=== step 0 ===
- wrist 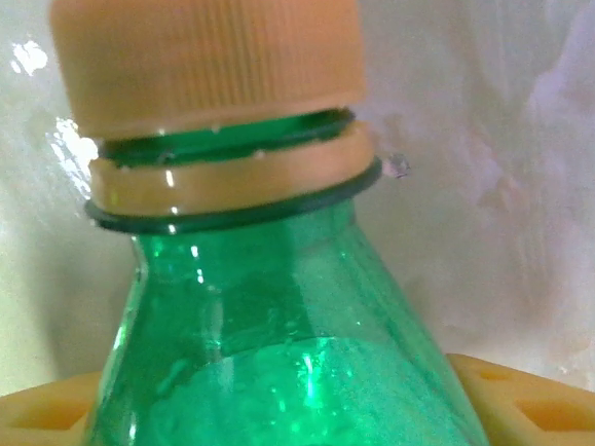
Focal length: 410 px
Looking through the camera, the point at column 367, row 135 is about 0.07 m away.
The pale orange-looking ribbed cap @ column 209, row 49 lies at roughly 0.06 m from the camera.
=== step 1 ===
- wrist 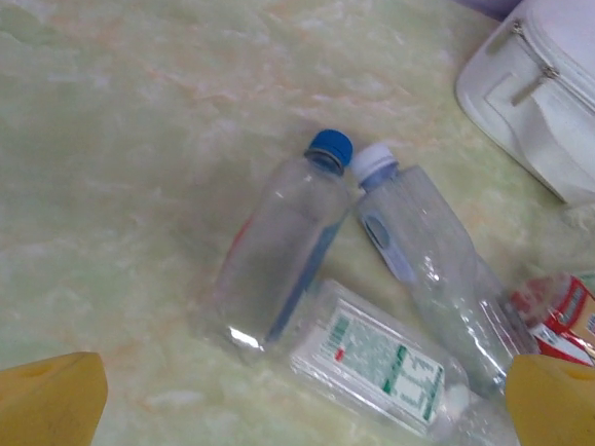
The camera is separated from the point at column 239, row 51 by 0.33 m.
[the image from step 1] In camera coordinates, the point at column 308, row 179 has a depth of 0.24 m.
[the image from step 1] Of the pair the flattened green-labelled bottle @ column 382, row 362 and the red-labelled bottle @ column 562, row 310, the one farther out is the red-labelled bottle.
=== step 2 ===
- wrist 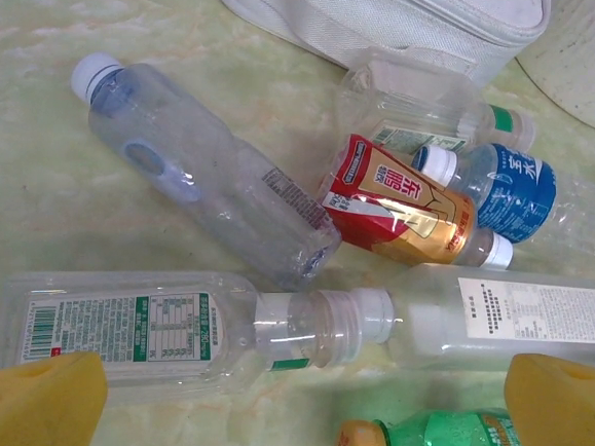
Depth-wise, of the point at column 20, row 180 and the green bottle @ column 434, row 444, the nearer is the green bottle @ column 434, row 444.
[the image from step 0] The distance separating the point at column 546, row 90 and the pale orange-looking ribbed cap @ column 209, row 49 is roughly 0.07 m.
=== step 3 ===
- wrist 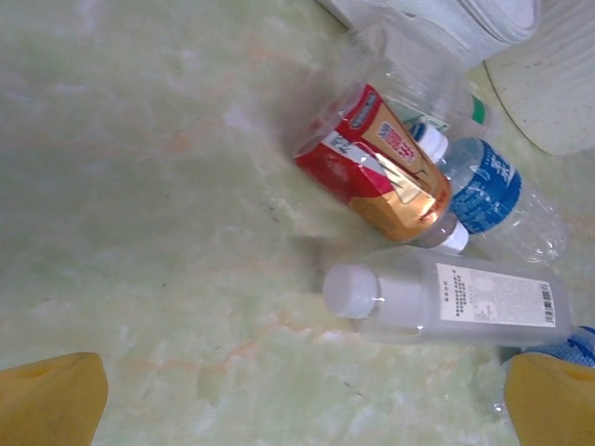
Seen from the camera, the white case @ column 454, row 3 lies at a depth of 0.28 m.
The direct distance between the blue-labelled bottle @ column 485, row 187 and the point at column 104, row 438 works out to 0.27 m.
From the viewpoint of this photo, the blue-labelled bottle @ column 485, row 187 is 0.28 m away.
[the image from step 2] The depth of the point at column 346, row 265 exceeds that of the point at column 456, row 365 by 0.05 m.
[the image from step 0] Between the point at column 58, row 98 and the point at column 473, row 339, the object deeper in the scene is the point at column 473, row 339.
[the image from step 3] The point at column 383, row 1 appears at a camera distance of 0.27 m.
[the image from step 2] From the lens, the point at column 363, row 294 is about 0.22 m away.
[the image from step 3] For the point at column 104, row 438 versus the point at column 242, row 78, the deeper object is the point at column 242, row 78.
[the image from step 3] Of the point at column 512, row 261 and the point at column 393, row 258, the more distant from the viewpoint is the point at column 512, row 261.
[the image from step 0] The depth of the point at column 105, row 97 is 0.06 m.
